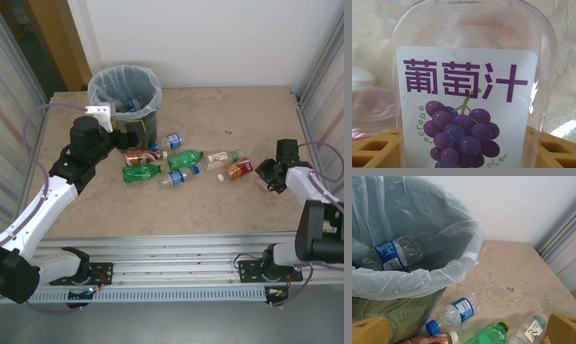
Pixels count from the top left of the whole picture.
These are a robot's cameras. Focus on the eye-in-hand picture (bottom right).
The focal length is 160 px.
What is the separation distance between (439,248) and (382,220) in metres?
0.12

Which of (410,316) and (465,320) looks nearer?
(410,316)

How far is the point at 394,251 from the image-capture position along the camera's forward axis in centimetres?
31.5

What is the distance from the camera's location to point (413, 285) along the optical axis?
0.453 ft

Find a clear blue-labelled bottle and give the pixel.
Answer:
(398,250)

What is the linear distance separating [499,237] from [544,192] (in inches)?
10.42

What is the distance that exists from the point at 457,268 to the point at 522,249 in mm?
701

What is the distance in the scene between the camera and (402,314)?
8.00 inches

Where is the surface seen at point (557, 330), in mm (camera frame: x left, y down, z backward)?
(-49, 37, -82)

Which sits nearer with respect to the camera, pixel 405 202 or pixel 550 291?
pixel 405 202

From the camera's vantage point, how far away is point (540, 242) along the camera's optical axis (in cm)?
89.2

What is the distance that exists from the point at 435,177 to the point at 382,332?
0.49 meters

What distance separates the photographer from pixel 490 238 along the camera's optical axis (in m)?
0.76

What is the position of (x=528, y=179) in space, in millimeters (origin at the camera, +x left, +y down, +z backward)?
(-238, -293, -584)

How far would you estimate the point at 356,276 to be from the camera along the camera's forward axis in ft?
0.40

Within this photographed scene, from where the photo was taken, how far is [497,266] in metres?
0.63

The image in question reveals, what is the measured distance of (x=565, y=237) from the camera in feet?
2.54

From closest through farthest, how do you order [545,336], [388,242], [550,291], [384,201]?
[384,201] → [388,242] → [545,336] → [550,291]
